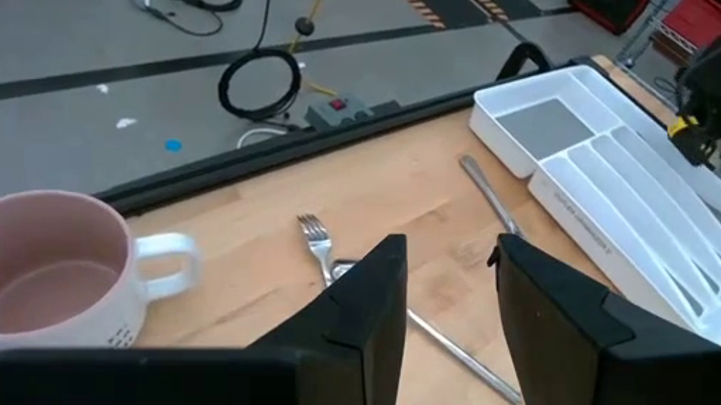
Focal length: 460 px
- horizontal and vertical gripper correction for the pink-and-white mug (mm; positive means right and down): -252, 120
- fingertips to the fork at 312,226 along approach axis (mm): 289
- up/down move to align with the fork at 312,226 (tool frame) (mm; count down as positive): 131
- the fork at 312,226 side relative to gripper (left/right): left
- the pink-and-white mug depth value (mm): 306
